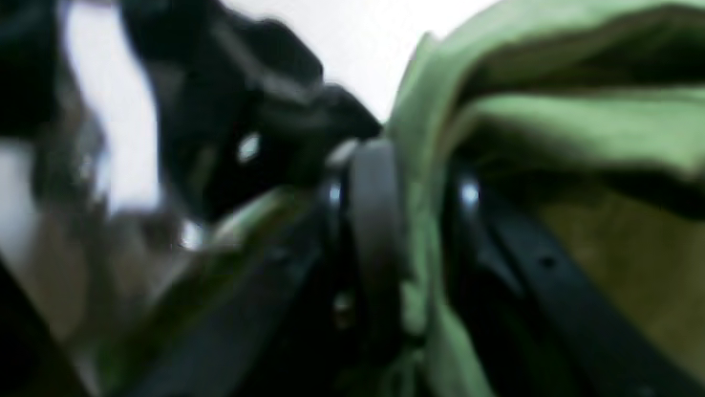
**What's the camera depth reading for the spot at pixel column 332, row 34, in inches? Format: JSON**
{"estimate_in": 9.2}

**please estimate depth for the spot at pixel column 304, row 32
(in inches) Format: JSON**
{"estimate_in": 9.3}

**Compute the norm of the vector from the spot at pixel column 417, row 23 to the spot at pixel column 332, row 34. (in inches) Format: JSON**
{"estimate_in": 1.5}

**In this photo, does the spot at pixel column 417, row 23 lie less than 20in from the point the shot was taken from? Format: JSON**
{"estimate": true}

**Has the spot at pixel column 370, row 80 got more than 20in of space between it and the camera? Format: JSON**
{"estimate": false}

